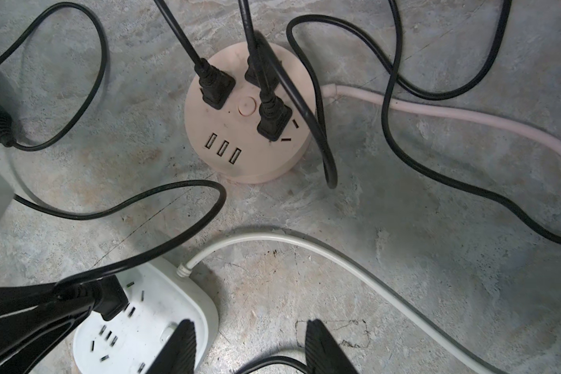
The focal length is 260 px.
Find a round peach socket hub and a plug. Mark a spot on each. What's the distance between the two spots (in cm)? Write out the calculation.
Round peach socket hub: at (227, 141), depth ~ 21.1 cm
Plug: at (217, 83), depth ~ 19.5 cm
Difference in the image plane ~ 3.9 cm
Depth difference = 21.1 - 19.5 = 1.6 cm
Distance = sqrt(difference in the image plane**2 + depth difference**2) = sqrt(3.9**2 + 1.6**2) = 4.2 cm
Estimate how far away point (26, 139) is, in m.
0.284
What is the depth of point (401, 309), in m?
0.194
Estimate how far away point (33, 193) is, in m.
0.273
